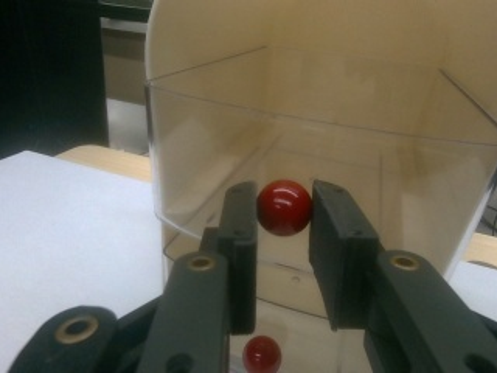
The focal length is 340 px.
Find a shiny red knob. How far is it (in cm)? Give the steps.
Pixel: (283, 207)
Edge pixels: (284, 179), (284, 235)
Span in pixels = 235 - 179 = 56 px
Actual span: about 1.8 cm
Depth = focal length * actual span / span in pixels = 340 * 1.8 / 56 = 10.9 cm
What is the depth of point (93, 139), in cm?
121.1
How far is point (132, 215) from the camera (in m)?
0.33
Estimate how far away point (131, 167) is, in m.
0.46
